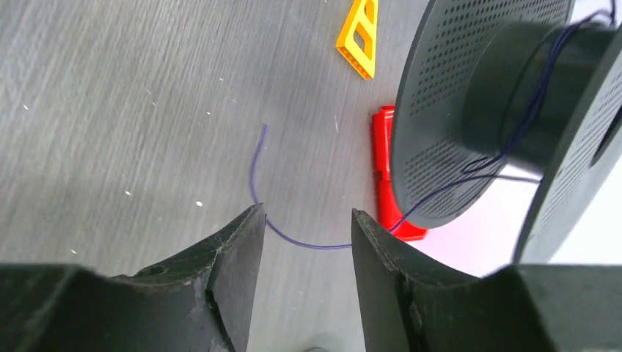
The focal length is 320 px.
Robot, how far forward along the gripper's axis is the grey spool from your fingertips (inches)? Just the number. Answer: 1.9
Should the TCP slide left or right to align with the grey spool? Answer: right
